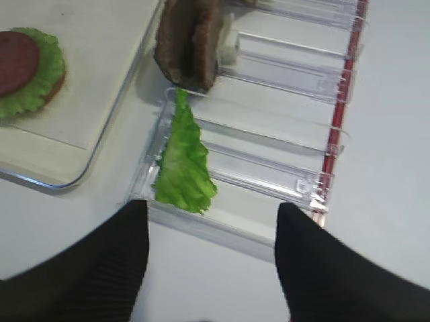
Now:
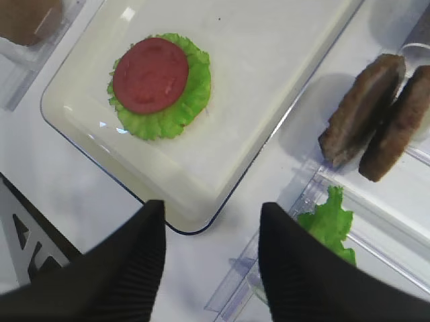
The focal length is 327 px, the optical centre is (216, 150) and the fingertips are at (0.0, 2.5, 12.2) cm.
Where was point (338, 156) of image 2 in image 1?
[174, 71]
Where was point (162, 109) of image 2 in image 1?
[19, 88]
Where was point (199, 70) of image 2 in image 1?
[49, 50]
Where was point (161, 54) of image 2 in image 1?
[9, 43]
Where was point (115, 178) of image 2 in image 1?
out of view
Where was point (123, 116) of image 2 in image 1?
out of view
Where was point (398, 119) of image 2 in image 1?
[198, 19]
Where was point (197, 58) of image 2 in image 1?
[46, 42]
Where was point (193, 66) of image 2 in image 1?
[43, 47]
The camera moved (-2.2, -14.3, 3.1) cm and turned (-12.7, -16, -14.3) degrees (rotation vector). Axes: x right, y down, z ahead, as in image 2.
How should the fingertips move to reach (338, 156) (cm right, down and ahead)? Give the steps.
Same point in image 1: (174, 71)
Lens distortion: small
With the camera's turn undone = (174, 71) rotated by (12.7, 16, 14.3) degrees = (299, -10)
Disparity in y = -10 - 156 = -166 px
Pixels from centre = -10 - 150 = -160 px
Depth = (focal length * move down - pixels from centre * move ahead) / disparity = (327 * (-14.3) - (-160) * 3.1) / (-166) = (-4676.1 - (-496)) / (-166) = -4180.1 / (-166) = 25.2 cm
Right of the camera = (x - centre x) * depth / focal length = (338 - 216) * 25.2 / 327 = 9.4 cm
Down from the camera = (y - centre y) * depth / focal length = (156 - 150) * 25.2 / 327 = 0.5 cm
Offset = (right, down, depth) - fingertips = (9.4, 0.5, 25.2) - (0.0, 2.5, 12.2) = (9.4, -2.0, 13.0) cm
Is that point where the fingertips would close? no
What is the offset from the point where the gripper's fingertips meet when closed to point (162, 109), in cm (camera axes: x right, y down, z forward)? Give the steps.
Same point in image 1: (19, 88)
Lens distortion: small
With the camera's turn undone = (19, 88) rotated by (12.7, 16, 14.3) degrees = (146, -15)
Disparity in y = -15 - 109 = -124 px
Pixels from centre = -15 - 150 = -165 px
Depth = (focal length * move down - pixels from centre * move ahead) / disparity = (327 * (-14.3) - (-165) * 3.1) / (-124) = (-4676.1 - (-511.5)) / (-124) = -4164.6 / (-124) = 33.6 cm
Right of the camera = (x - centre x) * depth / focal length = (162 - 216) * 33.6 / 327 = -5.5 cm
Down from the camera = (y - centre y) * depth / focal length = (109 - 150) * 33.6 / 327 = -4.2 cm
Offset = (right, down, depth) - fingertips = (-5.5, -4.2, 33.6) - (0.0, 2.5, 12.2) = (-5.5, -6.7, 21.4) cm
Is that point where the fingertips would close? no
